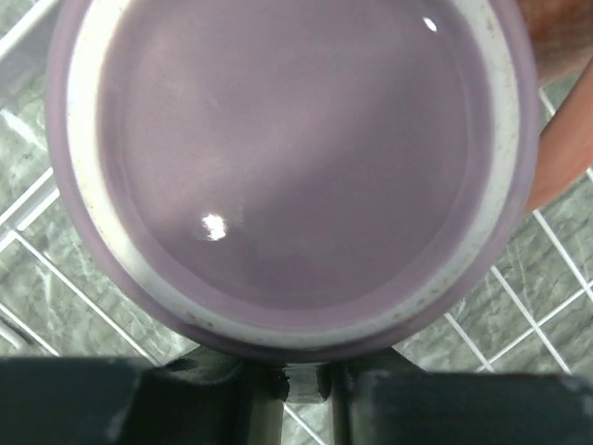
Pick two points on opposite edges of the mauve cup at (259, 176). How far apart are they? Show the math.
Physical size ≈ 8.3 cm
Endpoints: (57, 176), (531, 176)
Size in pixels = 531 - 57 = 474 px
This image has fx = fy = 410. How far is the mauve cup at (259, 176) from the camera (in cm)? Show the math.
Depth = focal length * physical size / size in pixels = 410 * 8.3 / 474 = 7.2 cm
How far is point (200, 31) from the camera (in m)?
0.07
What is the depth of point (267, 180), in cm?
7.1
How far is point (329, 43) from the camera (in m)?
0.07
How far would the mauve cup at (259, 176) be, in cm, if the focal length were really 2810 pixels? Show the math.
Depth = focal length * physical size / size in pixels = 2810 * 8.3 / 474 = 49.2 cm
